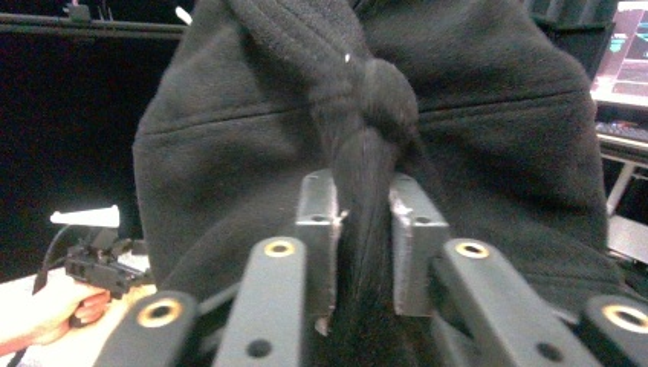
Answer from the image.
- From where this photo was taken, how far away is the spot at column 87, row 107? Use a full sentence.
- From where the picture was taken, the spot at column 87, row 107 is about 41.7 in away.
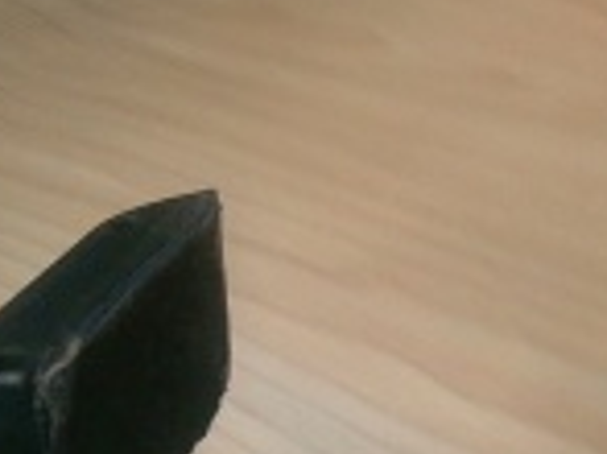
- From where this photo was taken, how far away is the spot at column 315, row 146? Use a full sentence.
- From where the picture was taken, the spot at column 315, row 146 is about 10.5 in away.
